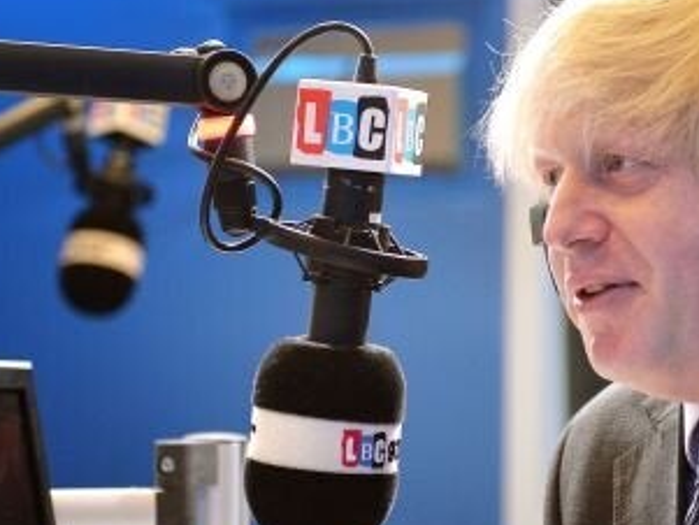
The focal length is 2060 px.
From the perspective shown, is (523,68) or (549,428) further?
(549,428)

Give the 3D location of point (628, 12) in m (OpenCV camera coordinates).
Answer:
(0.21, -0.19, 1.55)

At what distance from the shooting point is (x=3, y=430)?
56.8 inches

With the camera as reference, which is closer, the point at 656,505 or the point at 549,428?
the point at 656,505

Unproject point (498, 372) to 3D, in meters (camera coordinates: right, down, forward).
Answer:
(0.35, 0.26, 4.80)

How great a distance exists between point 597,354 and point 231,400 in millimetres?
3529

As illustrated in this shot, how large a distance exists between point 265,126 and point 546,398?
0.91 m

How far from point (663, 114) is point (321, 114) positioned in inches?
15.2

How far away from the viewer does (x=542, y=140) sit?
1565 mm

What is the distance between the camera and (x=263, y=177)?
126cm

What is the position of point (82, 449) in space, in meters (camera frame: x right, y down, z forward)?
(-0.67, 0.47, 5.19)

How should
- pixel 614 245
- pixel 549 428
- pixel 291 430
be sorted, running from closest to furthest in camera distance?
pixel 291 430 < pixel 614 245 < pixel 549 428

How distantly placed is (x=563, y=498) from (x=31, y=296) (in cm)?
361

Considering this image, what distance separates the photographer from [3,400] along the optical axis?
145 centimetres

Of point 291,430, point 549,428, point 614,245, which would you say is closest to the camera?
point 291,430

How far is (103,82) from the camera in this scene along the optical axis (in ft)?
3.99

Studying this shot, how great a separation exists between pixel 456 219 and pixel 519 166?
10.4ft

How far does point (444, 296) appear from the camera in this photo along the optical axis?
482cm

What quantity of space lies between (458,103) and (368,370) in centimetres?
365

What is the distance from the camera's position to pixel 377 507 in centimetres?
126

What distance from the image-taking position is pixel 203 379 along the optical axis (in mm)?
5104

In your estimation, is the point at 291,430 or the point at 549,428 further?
the point at 549,428

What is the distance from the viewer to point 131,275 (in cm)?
310
